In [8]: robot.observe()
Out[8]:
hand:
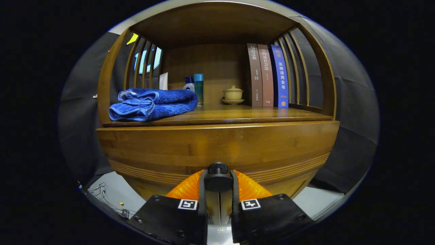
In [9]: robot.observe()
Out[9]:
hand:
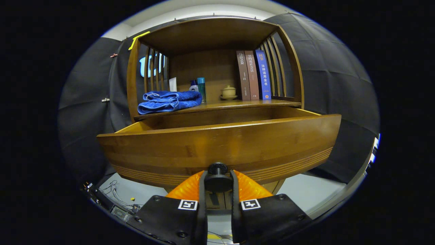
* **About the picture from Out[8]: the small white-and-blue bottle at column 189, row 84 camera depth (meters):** 0.409
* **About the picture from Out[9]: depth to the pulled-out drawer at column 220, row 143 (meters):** 0.134
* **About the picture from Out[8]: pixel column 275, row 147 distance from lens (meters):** 0.141
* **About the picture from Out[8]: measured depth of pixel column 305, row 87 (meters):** 0.231
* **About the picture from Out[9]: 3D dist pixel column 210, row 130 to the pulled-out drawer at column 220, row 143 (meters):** 0.023
